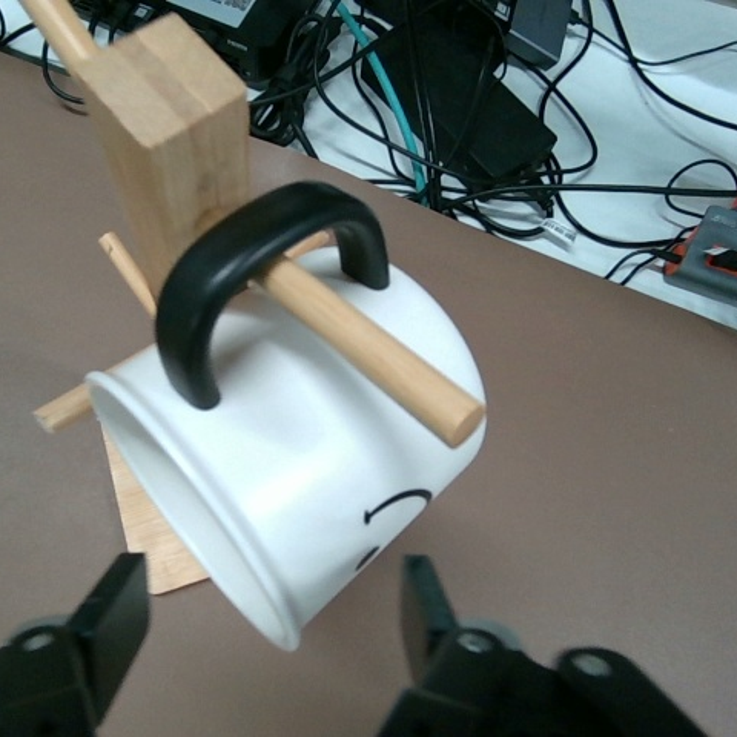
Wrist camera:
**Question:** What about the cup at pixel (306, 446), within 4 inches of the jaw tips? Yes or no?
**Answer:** yes

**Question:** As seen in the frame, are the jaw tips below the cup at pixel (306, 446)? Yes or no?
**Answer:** yes

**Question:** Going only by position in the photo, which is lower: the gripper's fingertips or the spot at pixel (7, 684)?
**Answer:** the spot at pixel (7, 684)

